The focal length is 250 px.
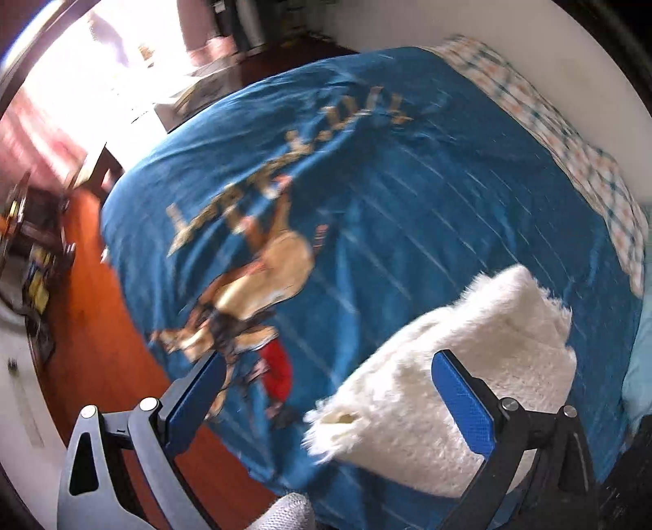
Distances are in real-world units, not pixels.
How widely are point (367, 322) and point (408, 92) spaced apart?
0.489 metres

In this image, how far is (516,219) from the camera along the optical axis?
1.160 feet

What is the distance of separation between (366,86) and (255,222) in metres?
0.381

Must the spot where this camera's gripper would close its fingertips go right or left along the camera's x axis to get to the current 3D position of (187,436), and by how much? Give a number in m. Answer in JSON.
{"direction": "left", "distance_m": 0.052}

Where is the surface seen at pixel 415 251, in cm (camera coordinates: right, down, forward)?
(10.8, -3.8, 31.6)

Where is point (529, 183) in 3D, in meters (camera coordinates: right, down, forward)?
(0.432, -0.212, 0.392)

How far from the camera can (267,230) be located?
30.0cm

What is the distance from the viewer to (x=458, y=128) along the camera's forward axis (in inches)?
15.93

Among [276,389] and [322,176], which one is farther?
[322,176]

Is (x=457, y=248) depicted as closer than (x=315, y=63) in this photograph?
Yes

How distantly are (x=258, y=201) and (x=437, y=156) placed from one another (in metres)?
0.310

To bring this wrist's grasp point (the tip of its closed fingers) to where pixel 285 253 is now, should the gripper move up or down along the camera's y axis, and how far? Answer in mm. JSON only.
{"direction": "up", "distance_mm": 67}

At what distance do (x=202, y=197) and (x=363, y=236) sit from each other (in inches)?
8.85

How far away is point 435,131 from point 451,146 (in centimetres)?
4.5

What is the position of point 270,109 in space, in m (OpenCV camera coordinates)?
(-0.109, -0.298, 0.360)

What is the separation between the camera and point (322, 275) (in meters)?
0.293

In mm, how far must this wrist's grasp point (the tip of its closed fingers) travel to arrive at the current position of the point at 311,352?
140

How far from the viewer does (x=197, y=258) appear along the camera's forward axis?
0.277 metres

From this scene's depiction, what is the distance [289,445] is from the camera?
0.225 meters

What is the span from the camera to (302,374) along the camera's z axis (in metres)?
0.254

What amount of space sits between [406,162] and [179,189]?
35.2cm

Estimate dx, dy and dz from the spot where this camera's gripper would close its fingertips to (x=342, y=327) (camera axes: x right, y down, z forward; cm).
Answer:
(1.1, 1.7, 14.4)

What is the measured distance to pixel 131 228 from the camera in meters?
0.282

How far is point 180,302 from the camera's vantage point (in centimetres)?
26.4

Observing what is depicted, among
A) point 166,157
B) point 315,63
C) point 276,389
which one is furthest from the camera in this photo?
point 315,63

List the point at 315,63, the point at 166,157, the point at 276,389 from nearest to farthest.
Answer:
1. the point at 276,389
2. the point at 166,157
3. the point at 315,63
